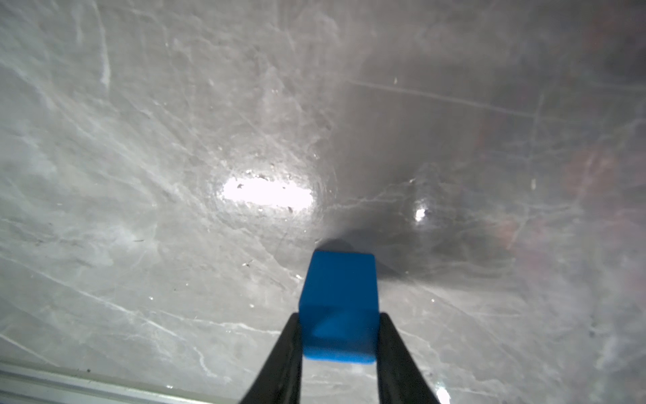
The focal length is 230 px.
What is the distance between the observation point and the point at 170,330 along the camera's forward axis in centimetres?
14.5

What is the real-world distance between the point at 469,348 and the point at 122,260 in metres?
0.20

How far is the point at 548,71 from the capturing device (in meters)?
0.07

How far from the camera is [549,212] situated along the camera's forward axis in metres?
0.09

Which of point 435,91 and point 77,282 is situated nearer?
point 435,91

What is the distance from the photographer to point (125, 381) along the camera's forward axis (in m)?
0.17

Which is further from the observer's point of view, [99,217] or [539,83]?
[99,217]

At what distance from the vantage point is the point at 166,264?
0.12 meters

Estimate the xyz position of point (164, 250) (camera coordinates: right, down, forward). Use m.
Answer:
(-0.086, 0.026, 0.120)

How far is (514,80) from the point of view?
0.07 m

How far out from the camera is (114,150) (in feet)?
0.33

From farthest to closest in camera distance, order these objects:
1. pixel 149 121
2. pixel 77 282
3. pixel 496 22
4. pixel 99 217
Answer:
1. pixel 77 282
2. pixel 99 217
3. pixel 149 121
4. pixel 496 22

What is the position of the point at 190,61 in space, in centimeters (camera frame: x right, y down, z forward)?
(-5.0, -4.7, 8.3)

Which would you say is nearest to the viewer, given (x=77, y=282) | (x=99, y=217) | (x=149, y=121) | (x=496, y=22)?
(x=496, y=22)

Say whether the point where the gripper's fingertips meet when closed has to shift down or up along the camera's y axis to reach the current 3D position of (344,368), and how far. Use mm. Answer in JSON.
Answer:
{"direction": "down", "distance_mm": 48}

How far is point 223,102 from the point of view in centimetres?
8.7

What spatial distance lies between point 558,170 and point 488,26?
55 millimetres

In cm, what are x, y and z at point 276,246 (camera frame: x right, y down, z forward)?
(-2.5, 2.2, 11.1)

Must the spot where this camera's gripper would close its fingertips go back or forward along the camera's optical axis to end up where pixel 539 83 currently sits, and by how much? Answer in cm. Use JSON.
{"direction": "back", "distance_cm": 2.0}

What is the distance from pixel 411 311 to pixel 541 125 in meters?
0.09

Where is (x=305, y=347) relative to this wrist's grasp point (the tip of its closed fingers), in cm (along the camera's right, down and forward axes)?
(-1.3, 0.2, -0.8)

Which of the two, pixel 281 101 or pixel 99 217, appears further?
pixel 99 217

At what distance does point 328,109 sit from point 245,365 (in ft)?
0.52

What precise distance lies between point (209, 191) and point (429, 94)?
97mm

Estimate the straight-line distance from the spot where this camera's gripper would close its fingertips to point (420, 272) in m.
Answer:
0.04

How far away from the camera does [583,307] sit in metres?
0.10
